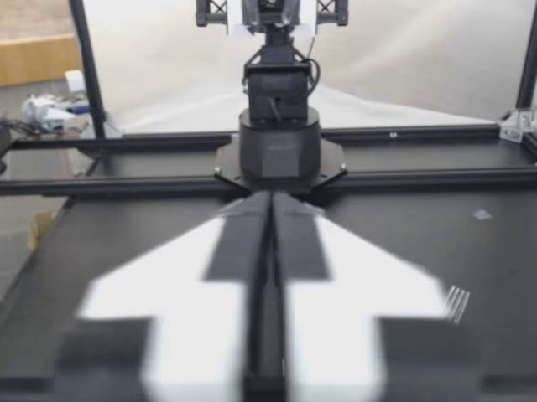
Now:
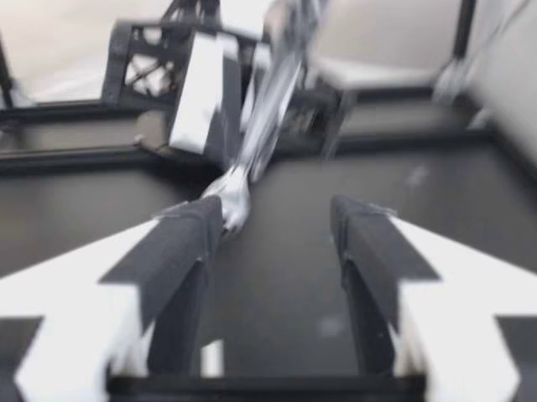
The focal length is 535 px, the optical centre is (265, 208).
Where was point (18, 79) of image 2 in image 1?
[110, 113]
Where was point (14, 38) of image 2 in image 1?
[110, 77]
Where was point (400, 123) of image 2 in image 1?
[465, 164]
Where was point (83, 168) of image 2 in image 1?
[165, 195]
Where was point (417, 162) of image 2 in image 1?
[480, 203]
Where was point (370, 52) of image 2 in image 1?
[437, 95]
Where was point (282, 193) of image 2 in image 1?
[347, 226]
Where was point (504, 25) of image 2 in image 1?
out of view
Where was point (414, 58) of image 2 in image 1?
[481, 102]
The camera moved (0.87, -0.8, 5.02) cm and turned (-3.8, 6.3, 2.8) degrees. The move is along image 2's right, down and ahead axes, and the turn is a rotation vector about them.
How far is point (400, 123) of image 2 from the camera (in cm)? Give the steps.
In image 1: (465, 164)
Lens distortion: small
Corrected for the turn = (465, 164) rotated by (3.8, -6.3, -2.8) degrees = (399, 122)
Shift in x = 399 - 400 = -1 px, too small to triangulate
Depth ~ 88.9 cm
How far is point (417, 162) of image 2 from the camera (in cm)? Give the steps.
In image 1: (480, 203)
Lens distortion: small
Corrected for the turn = (480, 203) rotated by (3.8, -6.3, -2.8) degrees = (414, 159)
Shift in x = 414 - 417 = -3 px, too small to triangulate
Depth ~ 77.1 cm
